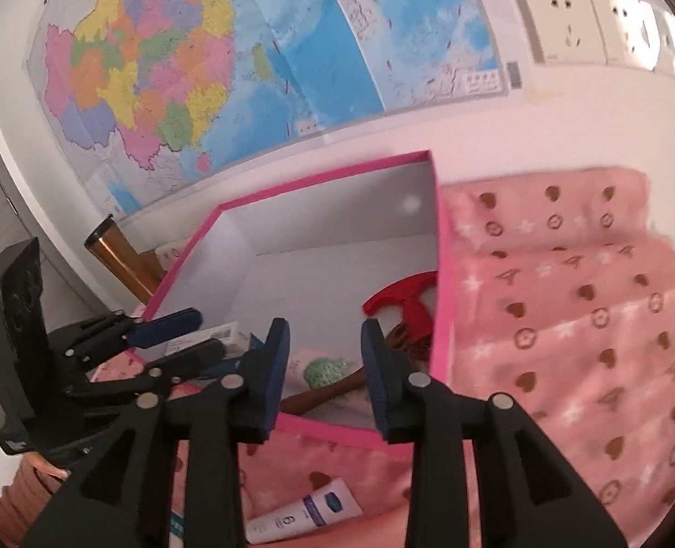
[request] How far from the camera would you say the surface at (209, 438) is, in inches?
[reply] In this image, the depth of the surface at (209, 438) is roughly 2.1 inches.
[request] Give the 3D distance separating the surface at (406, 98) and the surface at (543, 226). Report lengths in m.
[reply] The Euclidean distance from the surface at (406, 98) to the surface at (543, 226) measures 0.204 meters.
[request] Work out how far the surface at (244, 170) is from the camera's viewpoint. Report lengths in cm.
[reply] The surface at (244, 170) lies at roughly 36.0 centimeters from the camera.
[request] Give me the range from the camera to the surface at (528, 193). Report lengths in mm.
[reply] Measured from the camera, the surface at (528, 193) is 244 millimeters away.
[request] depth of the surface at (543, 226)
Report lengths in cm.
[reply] The estimated depth of the surface at (543, 226) from the camera is 25.4 centimeters.
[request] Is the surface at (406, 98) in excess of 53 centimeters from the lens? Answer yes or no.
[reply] No.
